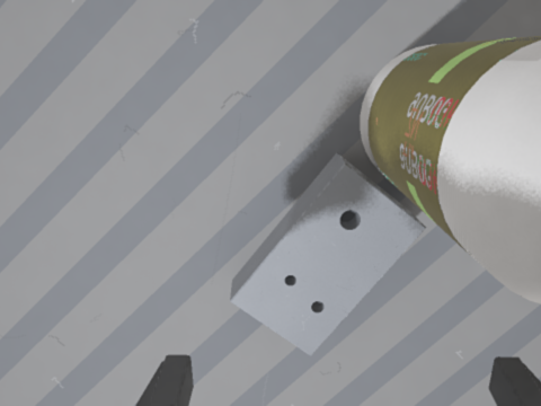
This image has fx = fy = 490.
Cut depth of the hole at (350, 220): 10 mm
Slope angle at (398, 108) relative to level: 90°
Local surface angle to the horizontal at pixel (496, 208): 62°
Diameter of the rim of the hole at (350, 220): 8 mm
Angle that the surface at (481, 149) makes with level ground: 63°
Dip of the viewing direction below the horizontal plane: 74°
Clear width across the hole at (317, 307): 5 mm
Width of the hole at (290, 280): 5 mm
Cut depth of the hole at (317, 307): 5 mm
